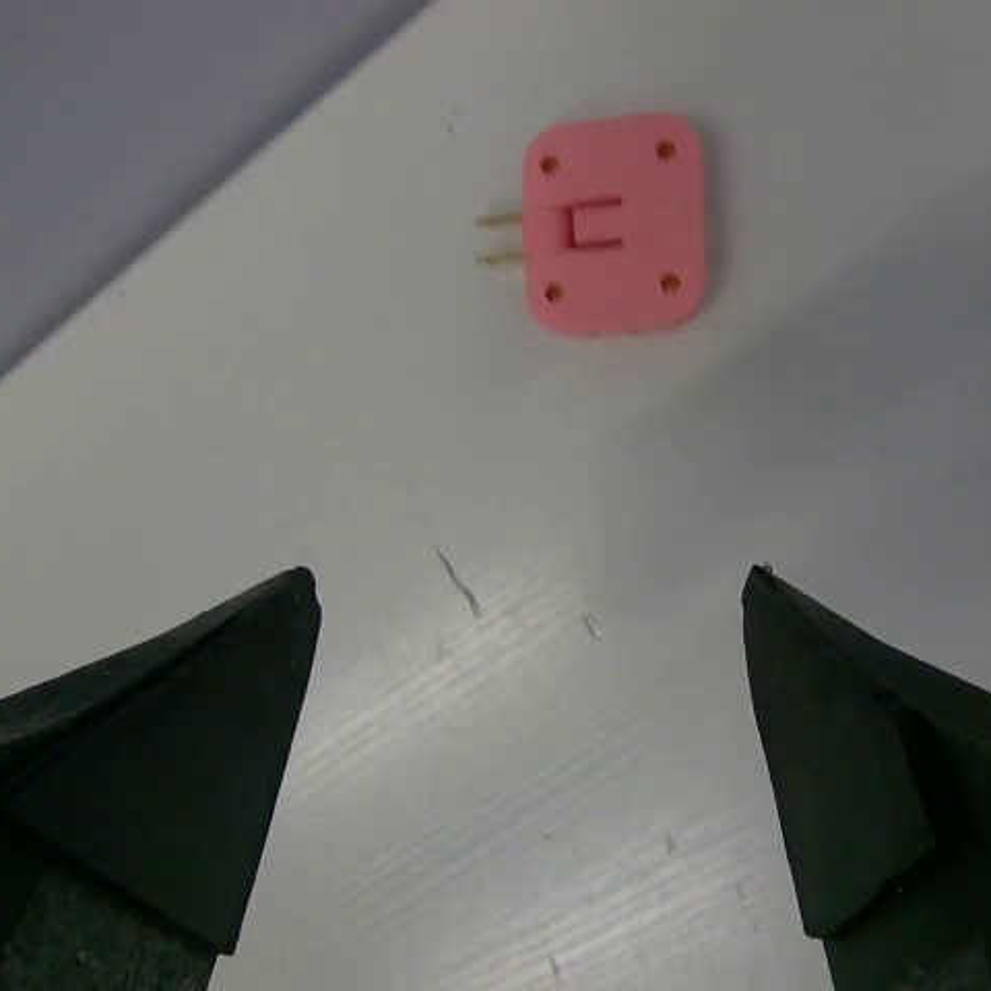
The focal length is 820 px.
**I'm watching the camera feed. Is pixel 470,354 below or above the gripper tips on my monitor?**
Above

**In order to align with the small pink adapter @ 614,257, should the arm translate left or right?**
Right

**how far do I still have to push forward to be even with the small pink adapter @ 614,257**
5.2 inches

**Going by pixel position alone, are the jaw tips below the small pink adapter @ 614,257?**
Yes

